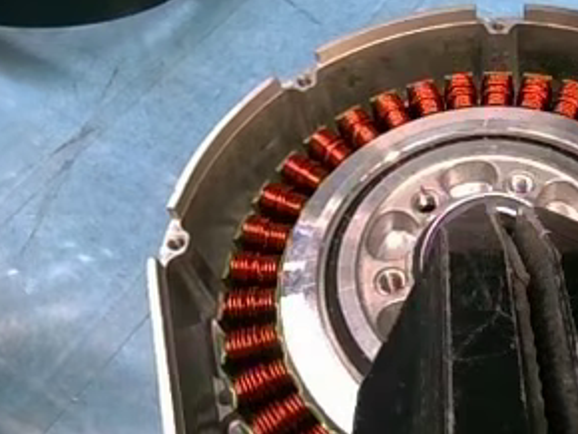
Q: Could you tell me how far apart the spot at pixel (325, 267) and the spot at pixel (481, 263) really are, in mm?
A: 40
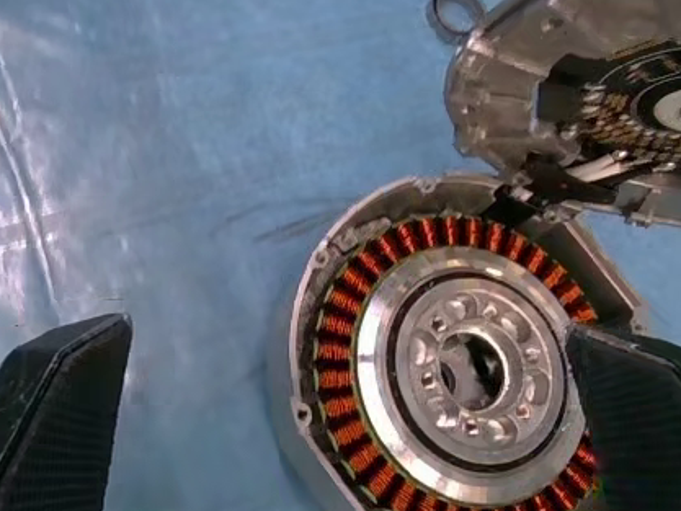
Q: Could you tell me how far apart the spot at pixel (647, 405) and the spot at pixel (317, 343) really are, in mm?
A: 77
